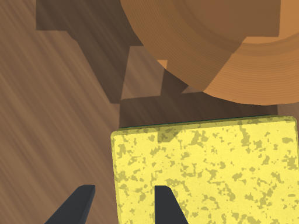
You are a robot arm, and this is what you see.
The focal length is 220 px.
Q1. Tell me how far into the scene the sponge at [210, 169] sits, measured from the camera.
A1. Maybe 4.1 inches.

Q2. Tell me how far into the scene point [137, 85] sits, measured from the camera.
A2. Maybe 5.1 inches.

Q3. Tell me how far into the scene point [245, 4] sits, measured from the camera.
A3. Maybe 4.8 inches.

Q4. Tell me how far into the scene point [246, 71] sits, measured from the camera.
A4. Maybe 4.6 inches.

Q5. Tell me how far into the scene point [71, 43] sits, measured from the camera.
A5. Maybe 5.1 inches.

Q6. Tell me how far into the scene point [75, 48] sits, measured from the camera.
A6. Maybe 5.1 inches.

